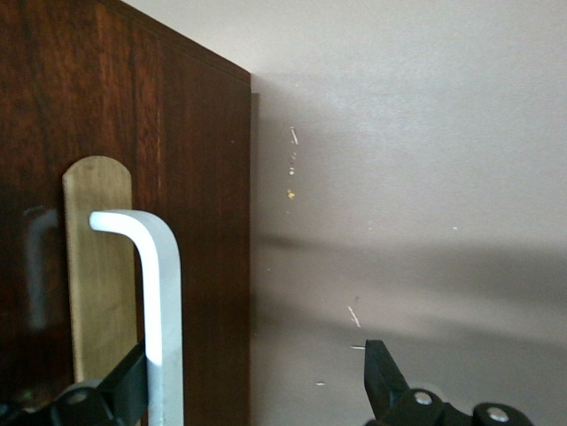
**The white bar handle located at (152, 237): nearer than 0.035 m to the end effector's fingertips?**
Nope

